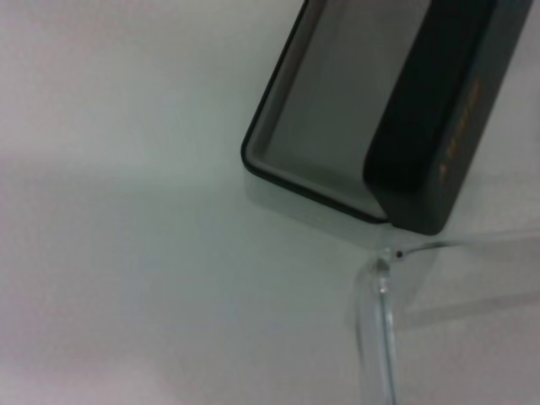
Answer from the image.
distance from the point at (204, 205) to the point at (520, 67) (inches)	6.0
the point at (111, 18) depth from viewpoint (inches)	9.0
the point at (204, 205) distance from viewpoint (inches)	8.7
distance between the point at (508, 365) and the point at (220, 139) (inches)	6.1
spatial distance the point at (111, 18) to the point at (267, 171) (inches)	3.8
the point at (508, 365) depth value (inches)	8.4
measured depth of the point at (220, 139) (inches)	8.8
